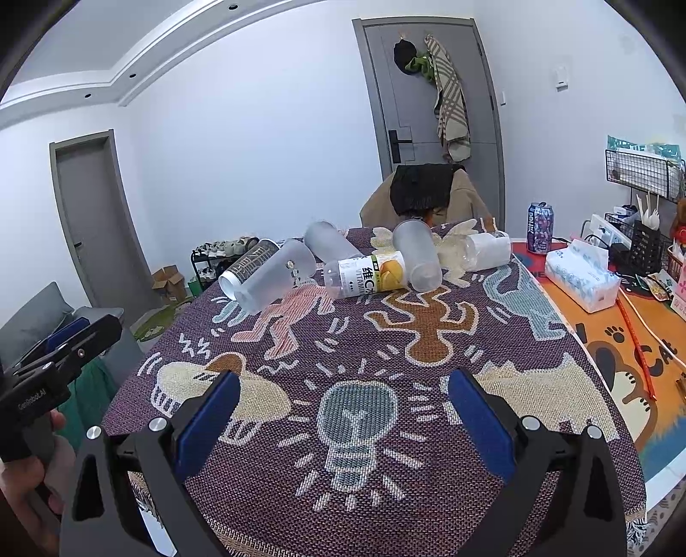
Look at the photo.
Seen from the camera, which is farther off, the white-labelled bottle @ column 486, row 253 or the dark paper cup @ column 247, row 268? The dark paper cup.
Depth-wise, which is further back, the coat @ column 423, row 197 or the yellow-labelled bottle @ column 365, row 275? The coat.
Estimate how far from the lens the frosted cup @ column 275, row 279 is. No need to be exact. 459 millimetres.
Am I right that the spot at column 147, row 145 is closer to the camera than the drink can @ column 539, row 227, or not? Nope.
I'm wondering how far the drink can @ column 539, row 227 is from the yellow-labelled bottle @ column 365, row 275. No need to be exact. 410 millimetres.
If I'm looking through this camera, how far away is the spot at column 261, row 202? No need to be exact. 1886 millimetres.
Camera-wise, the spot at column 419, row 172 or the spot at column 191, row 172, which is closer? The spot at column 419, row 172.
